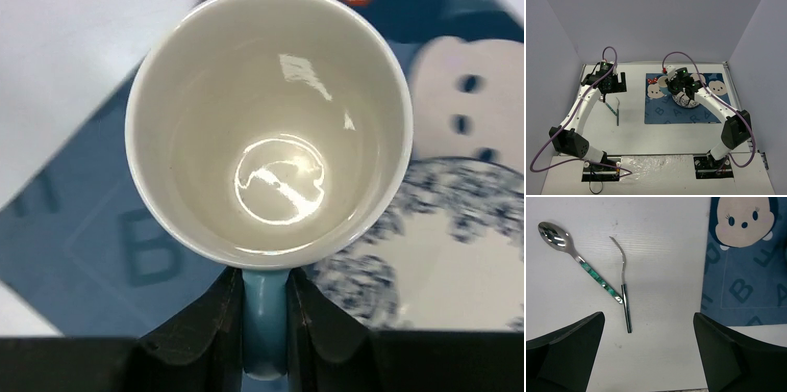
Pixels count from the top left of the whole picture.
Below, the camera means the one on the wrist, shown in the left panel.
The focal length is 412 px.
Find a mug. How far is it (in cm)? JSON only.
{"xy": [267, 120], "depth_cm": 15.5}
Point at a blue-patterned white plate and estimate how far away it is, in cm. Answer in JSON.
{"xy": [476, 266], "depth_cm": 31.6}
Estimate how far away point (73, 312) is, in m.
0.30
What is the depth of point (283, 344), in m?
0.12
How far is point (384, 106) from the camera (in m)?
0.12
